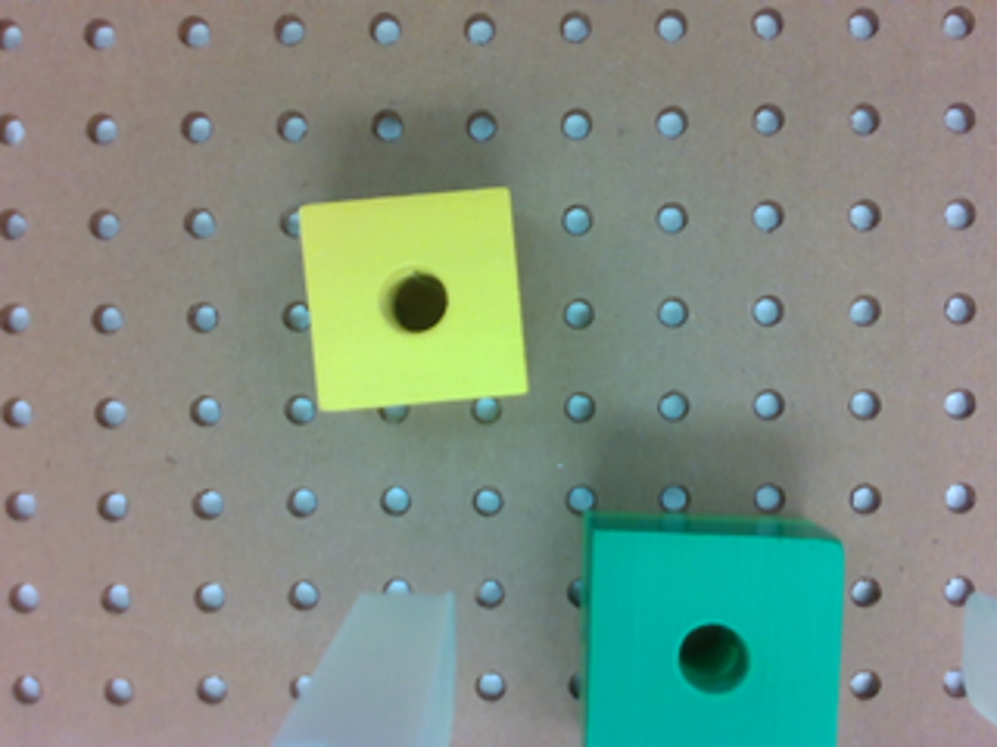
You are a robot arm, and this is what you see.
true width of the small yellow block seen at (409,275) - 5 centimeters
